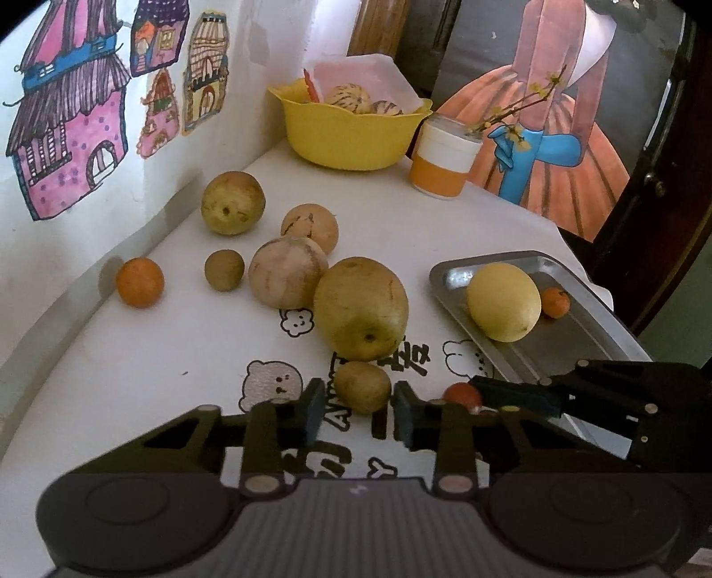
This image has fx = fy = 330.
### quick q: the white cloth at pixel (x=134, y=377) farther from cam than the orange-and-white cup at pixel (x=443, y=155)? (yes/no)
No

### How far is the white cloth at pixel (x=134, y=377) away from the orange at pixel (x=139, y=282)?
5.9 cm

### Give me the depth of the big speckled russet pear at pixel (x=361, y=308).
16.3 cm

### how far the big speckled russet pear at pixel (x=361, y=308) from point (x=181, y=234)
17.7 cm

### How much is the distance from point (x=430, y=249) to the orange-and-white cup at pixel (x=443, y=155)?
15.8 cm

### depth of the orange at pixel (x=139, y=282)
16.7 cm

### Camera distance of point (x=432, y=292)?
26.1 cm

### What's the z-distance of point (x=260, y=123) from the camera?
36.0 cm

